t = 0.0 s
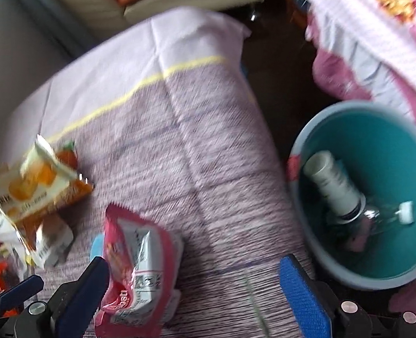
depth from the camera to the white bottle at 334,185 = 29.7cm.
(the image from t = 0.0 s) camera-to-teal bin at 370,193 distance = 36.4cm.
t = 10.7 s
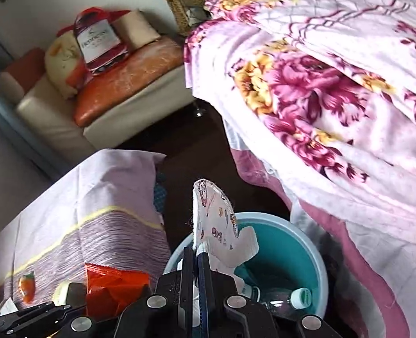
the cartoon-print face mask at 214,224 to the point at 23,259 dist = 52.3cm.
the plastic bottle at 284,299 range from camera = 33.9cm.
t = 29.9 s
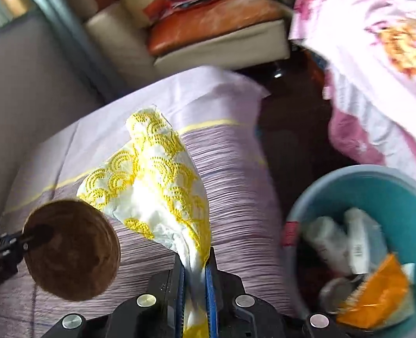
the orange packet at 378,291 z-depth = 19.9cm.
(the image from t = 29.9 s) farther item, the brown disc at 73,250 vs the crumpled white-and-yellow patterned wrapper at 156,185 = The brown disc.
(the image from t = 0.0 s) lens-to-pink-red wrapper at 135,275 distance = 16.3cm.
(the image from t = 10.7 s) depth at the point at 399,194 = 15.7cm.
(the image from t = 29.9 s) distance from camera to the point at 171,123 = 35.9cm.
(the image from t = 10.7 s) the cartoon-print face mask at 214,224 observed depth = 14.7cm.
